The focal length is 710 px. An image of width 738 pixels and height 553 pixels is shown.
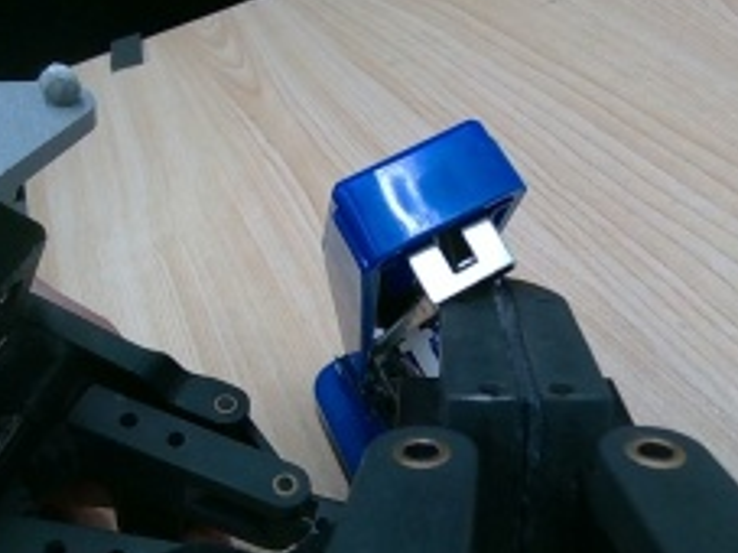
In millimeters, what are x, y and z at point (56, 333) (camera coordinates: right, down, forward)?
(-62, 12, 148)

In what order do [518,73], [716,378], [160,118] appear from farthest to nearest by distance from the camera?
[160,118] → [518,73] → [716,378]

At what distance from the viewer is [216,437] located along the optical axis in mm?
143

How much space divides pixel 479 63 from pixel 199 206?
157 mm

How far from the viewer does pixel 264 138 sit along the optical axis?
354 millimetres

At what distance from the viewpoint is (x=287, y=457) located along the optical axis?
0.689ft

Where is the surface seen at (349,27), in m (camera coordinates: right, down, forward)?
(-0.011, -0.150, 0.431)

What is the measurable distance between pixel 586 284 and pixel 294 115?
19.3 cm

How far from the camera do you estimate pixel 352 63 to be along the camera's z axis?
393mm

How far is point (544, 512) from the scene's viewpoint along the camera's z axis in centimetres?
7.7

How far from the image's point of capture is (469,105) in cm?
33.2

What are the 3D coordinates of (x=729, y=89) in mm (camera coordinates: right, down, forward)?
(156, -81, 292)

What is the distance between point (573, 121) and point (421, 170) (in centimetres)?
21.4

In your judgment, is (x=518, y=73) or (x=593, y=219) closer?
(x=593, y=219)

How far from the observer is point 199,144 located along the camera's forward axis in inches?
14.33

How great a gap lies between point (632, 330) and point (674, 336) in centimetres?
1.3

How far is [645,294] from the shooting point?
22.0cm

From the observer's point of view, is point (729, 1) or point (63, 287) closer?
point (63, 287)

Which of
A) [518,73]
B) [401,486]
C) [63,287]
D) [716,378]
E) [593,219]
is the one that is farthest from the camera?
[518,73]

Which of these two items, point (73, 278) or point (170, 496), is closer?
point (170, 496)

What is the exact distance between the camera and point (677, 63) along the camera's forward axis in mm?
316

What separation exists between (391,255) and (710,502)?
59 millimetres

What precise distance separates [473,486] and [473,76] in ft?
1.031
